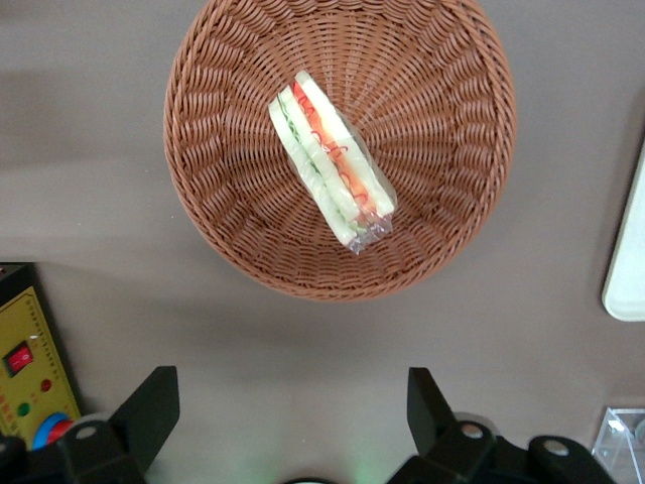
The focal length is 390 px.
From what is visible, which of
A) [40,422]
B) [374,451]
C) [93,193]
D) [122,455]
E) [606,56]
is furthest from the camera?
[374,451]

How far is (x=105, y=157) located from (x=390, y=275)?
30.7 centimetres

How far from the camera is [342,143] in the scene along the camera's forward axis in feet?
0.959

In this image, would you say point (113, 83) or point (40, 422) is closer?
point (113, 83)

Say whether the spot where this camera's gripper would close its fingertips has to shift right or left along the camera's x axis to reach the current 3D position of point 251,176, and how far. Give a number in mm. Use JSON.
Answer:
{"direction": "left", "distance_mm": 60}

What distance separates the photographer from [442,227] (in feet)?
1.211

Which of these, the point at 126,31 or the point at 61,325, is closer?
the point at 126,31

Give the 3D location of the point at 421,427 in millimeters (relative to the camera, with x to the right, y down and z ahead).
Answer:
(31, 57, 124)

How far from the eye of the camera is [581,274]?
42.9cm

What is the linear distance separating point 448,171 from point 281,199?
0.164 m

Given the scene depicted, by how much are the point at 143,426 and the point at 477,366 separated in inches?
17.70

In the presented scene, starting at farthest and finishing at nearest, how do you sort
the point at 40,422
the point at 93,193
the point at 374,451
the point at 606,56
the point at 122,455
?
1. the point at 374,451
2. the point at 40,422
3. the point at 93,193
4. the point at 606,56
5. the point at 122,455

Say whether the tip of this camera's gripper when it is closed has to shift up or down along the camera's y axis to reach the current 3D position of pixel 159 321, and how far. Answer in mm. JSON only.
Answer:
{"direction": "down", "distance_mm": 36}

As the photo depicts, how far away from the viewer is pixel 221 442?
0.550 meters

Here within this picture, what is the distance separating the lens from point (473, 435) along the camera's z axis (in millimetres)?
101

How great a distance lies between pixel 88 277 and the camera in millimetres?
446

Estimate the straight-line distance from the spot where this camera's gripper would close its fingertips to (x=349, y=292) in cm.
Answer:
22.2

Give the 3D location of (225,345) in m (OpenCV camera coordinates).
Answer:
(-0.123, 0.121, 0.482)

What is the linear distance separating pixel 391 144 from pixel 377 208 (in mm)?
113

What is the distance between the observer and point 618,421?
0.510 meters

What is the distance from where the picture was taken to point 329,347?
1.570 feet

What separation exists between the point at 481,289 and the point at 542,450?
0.368 metres

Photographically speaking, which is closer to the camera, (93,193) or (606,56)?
(606,56)

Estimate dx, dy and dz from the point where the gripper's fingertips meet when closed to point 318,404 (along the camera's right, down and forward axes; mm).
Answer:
(4, 157, 354)

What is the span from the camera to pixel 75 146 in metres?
0.385

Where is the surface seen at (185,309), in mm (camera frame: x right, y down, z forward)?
(-165, 73, 461)

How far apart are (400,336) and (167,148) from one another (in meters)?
0.325
